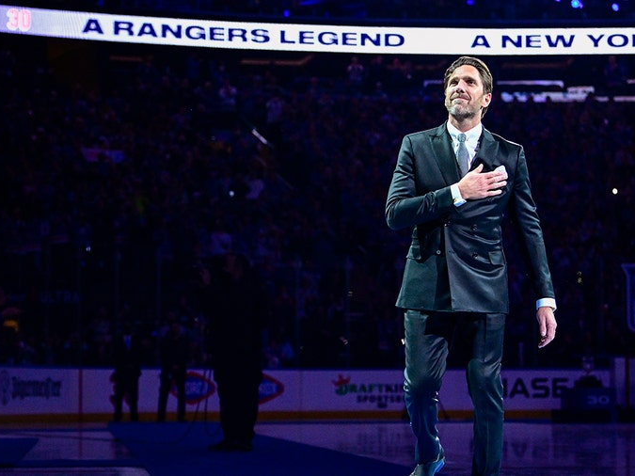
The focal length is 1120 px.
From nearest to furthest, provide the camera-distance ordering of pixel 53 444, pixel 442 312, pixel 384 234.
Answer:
pixel 442 312, pixel 53 444, pixel 384 234

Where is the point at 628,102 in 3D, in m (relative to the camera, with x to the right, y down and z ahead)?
(7.82, -3.42, 28.03)

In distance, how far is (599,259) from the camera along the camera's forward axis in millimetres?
18679

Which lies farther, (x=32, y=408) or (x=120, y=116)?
(x=120, y=116)

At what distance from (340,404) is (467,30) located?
40.9 ft

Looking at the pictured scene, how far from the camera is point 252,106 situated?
2676 centimetres

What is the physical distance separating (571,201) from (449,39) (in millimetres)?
6390

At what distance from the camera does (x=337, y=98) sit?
26935 millimetres

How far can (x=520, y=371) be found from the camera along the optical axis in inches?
746

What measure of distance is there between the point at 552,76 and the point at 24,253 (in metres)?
17.5

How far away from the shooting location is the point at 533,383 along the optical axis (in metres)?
18.9

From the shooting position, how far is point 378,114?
26625mm

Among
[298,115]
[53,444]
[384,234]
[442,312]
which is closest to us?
[442,312]

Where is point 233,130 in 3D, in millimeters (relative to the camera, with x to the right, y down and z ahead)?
(-1960, -2523, 26399)

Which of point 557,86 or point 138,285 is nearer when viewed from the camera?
point 138,285

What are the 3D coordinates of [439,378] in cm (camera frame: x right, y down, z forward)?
(55, 63, 503)

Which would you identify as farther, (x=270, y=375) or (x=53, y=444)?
(x=270, y=375)

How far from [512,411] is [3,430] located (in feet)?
27.2

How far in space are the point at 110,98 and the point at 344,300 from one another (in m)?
9.35

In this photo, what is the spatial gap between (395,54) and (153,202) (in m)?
8.86

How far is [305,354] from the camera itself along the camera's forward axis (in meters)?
18.8

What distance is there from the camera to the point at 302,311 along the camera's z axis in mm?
18657

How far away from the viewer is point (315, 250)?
2196cm
